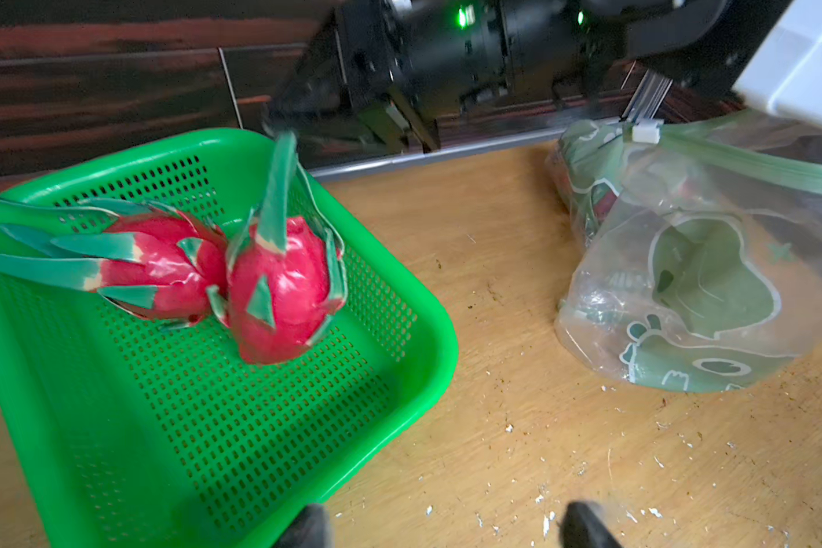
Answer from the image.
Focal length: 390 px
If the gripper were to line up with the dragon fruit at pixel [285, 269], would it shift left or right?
The dragon fruit at pixel [285, 269]? left.

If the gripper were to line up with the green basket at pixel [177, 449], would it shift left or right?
The green basket at pixel [177, 449]? left.

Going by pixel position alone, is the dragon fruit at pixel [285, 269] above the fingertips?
Yes.

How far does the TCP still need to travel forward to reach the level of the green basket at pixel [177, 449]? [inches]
Looks like 6.8 in.

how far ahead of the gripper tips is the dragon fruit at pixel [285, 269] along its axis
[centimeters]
Estimated 20.9 cm.

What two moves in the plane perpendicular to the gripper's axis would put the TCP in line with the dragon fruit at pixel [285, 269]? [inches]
Move 4.4 in left and 1.0 in down.

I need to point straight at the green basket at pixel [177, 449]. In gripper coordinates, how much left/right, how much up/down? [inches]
It's 8.4 in left and 6.3 in down.

